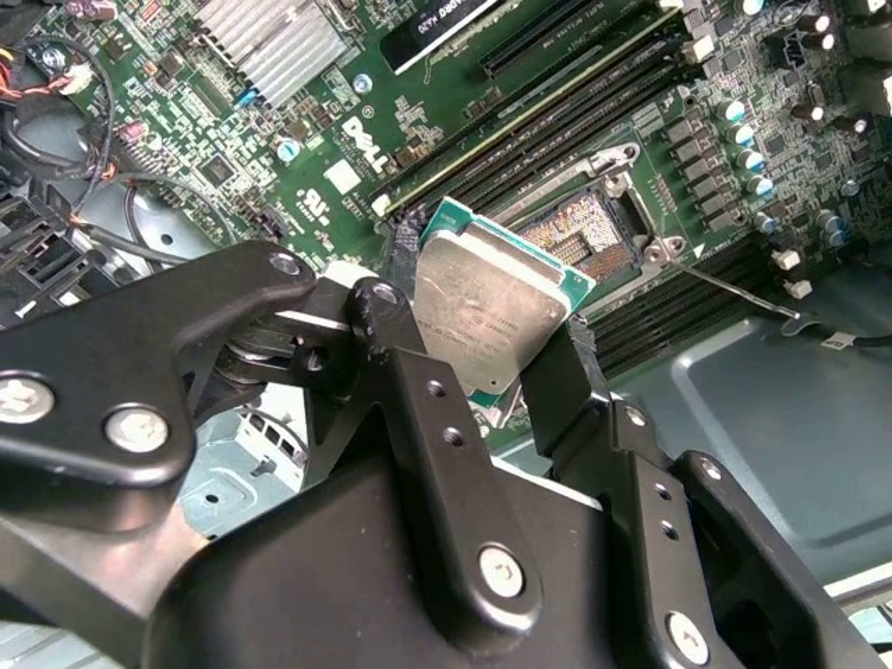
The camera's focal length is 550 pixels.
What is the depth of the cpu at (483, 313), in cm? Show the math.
Actual span ≈ 3.9 cm
Edges: (417, 275), (543, 347)
Apparent span = √((543 − 417)² + (347 − 275)²) = 145 px
Depth = focal length × actual span / apparent span = 550 × 3.9 / 145 = 14.8 cm
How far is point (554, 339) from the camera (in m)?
0.148
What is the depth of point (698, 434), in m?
0.270
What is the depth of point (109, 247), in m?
0.251
